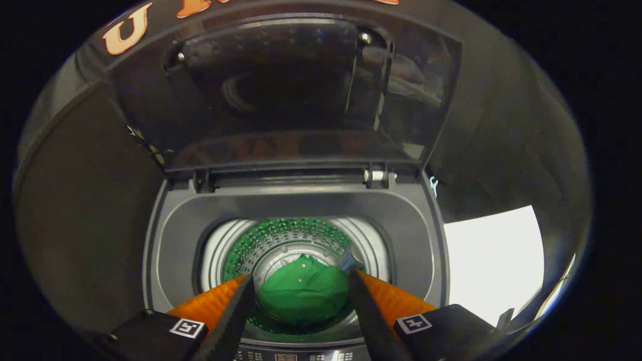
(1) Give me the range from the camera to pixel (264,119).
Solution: I'd estimate 0.24 m.
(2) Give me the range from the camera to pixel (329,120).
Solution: I'd estimate 0.25 m.
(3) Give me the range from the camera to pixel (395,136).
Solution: I'd estimate 0.28 m.
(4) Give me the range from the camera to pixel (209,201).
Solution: I'd estimate 0.25 m.
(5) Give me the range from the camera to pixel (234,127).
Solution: I'd estimate 0.24 m.
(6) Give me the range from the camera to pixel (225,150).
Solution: I'd estimate 0.27 m.
